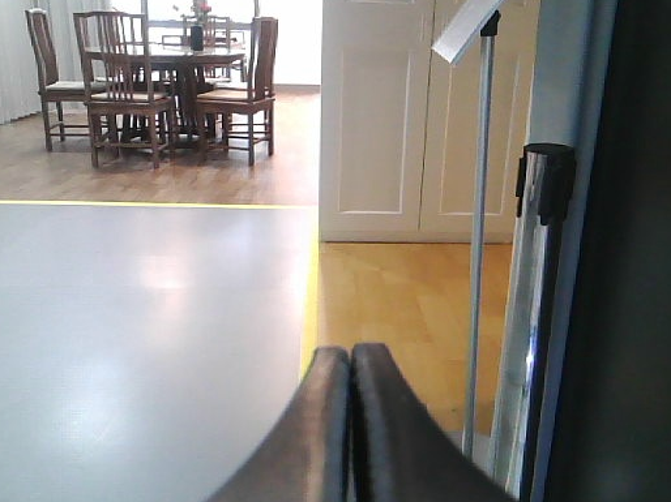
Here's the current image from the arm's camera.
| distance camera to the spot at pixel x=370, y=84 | 257.1cm. |
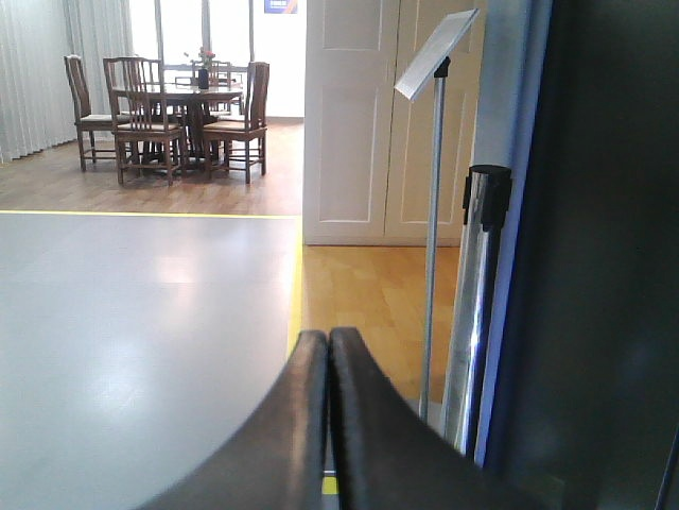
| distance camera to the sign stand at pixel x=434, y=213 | 113.9cm. |
